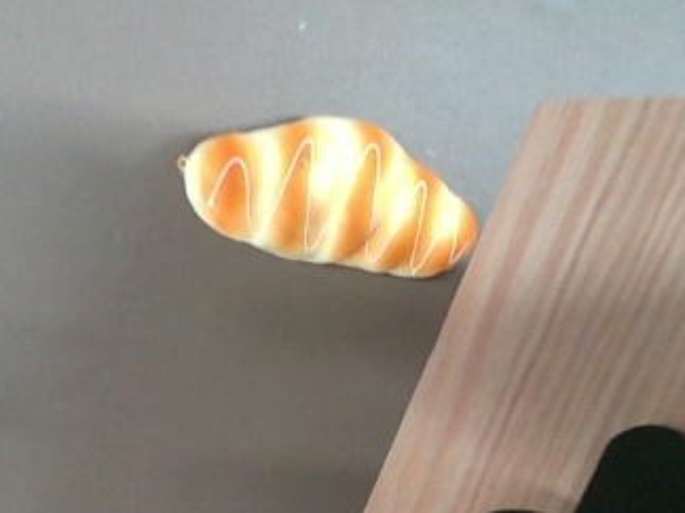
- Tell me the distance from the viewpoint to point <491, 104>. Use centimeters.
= 39.9
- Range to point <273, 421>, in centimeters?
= 39.4
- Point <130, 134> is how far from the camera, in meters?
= 0.352
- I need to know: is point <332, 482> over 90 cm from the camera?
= no
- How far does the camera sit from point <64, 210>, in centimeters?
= 34.9
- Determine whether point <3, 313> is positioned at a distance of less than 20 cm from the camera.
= no
